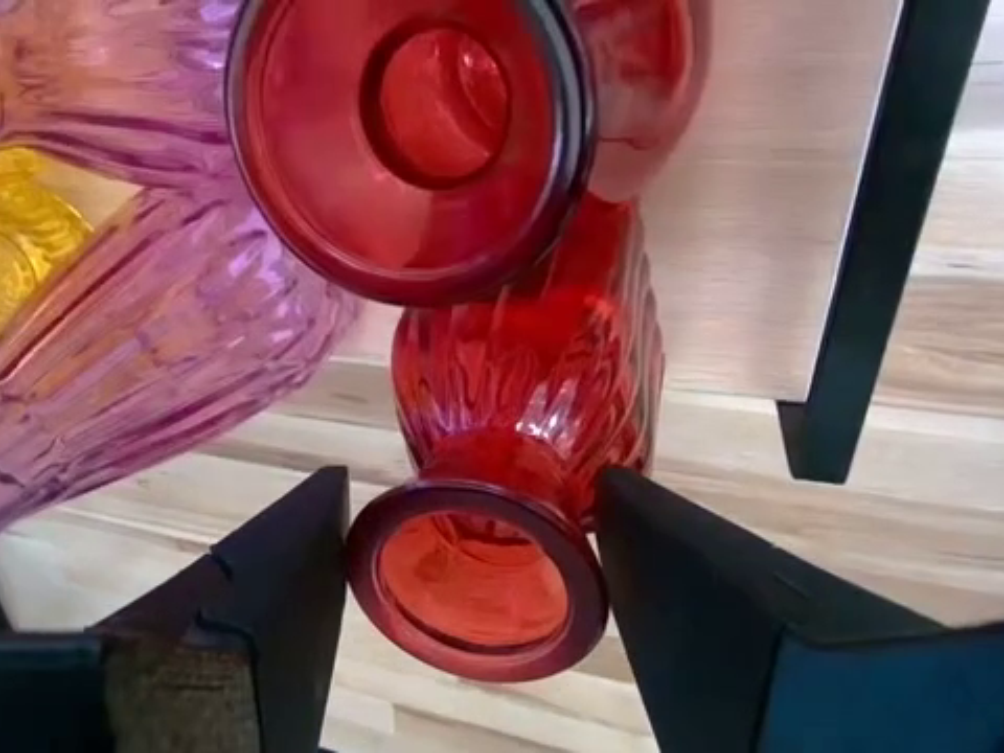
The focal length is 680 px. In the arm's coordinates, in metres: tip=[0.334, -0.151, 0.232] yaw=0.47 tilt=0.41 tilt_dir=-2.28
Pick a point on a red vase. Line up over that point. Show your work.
Red vase: pixel (523, 367)
Spot straight below the gripper: (481, 493)
Gap right in the image ≈ 0.003 m
Gap up in the image ≈ 0.020 m
Image right, in the arm's axes = (cos(yaw), sin(yaw)) = (cos(0.47), sin(0.47)) = (0.892, 0.453)
Image up, in the arm's axes = (-sin(yaw), cos(yaw)) = (-0.453, 0.892)
Move = gap right × image right + gap up × image up = 0.003 × (0.892, 0.453) + 0.020 × (-0.453, 0.892) = (-0.006, 0.019) m
Goal = tip + move = (0.334, -0.151) + (-0.006, 0.019) = (0.328, -0.132) m
Length of the move = √((-0.006)² + 0.019²) = 0.01992 m
Lined up before the move (within 0.02 m)? 0.01992 < 0.02, so yes
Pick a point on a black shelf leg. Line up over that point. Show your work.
Black shelf leg: pixel (873, 247)
Spot straight below the gripper: (481, 493)
Gap right in the image ≈ 0.055 m
Gap up in the image ≈ 0.029 m
Image right, in the arm's axes = (cos(yaw), sin(yaw)) = (cos(0.47), sin(0.47)) = (0.892, 0.453)
Image up, in the arm's axes = (-sin(yaw), cos(yaw)) = (-0.453, 0.892)
Move = gap right × image right + gap up × image up = 0.055 × (0.892, 0.453) + 0.029 × (-0.453, 0.892) = (0.036, 0.051) m
Goal = tip + move = (0.334, -0.151) + (0.036, 0.051) = (0.370, -0.100) m
Length of the move = √(0.036² + 0.051²) = 0.062 m
Lined up before the move (within 0.02 m)? 0.062 ≥ 0.02, so no
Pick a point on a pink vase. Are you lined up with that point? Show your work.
Pink vase: pixel (172, 335)
Spot straight below the gripper: (481, 493)
Gap right in the image ≈ -0.077 m
Gap up in the image ≈ 0.005 m
Image right, in the arm's axes = (cos(yaw), sin(yaw)) = (cos(0.47), sin(0.47)) = (0.892, 0.453)
Image up, in the arm's axes = (-sin(yaw), cos(yaw)) = (-0.453, 0.892)
Move = gap right × image right + gap up × image up = -0.077 × (0.892, 0.453) + 0.005 × (-0.453, 0.892) = (-0.071, -0.030) m
Goal = tip + move = (0.334, -0.151) + (-0.071, -0.030) = (0.263, -0.181) m
Length of the move = √((-0.071)² + (-0.030)²) = 0.077 m
Lined up (within 0.02 m)? 0.077 ≥ 0.02, so no
